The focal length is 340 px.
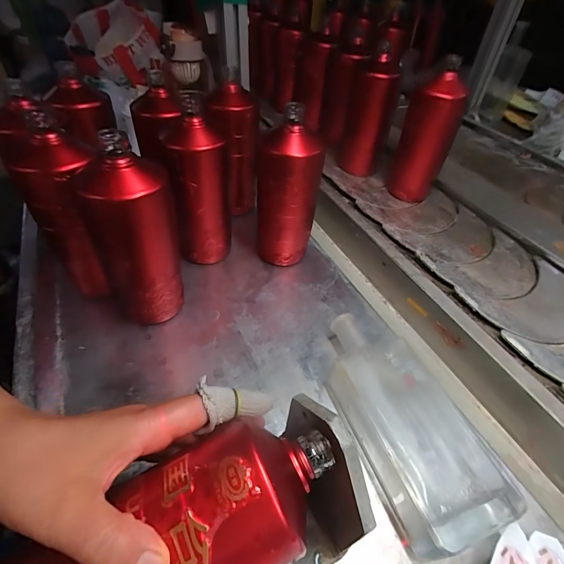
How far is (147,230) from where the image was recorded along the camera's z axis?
325mm

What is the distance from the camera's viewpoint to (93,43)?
0.842m

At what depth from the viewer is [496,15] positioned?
87.2cm

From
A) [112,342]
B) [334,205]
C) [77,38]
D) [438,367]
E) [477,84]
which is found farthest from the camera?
[477,84]

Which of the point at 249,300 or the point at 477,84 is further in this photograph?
the point at 477,84

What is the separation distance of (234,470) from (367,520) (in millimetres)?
96

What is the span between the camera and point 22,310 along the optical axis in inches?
16.50

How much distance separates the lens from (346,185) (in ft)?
2.139

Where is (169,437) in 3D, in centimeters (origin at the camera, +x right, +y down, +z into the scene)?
(-6.8, 9.3, 20.1)

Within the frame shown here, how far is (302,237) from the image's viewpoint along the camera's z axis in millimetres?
487

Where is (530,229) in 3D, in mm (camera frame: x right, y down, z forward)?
(423, -89, 570)

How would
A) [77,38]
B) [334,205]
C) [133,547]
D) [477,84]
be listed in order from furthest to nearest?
[477,84] → [77,38] → [334,205] → [133,547]

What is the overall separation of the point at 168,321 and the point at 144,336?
0.034 m

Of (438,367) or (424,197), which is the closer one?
(438,367)

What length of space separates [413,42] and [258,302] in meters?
1.678

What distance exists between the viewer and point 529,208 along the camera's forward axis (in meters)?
0.629

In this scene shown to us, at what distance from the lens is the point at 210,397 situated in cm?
21.4

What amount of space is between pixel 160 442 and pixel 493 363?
0.363m

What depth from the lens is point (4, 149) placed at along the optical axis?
37.7cm

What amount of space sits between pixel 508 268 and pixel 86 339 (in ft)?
1.956

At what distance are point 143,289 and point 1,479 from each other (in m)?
0.218

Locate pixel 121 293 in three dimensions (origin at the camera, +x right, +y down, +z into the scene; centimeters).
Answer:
(-18.4, 1.3, 38.4)

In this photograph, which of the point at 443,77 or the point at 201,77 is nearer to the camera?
the point at 443,77
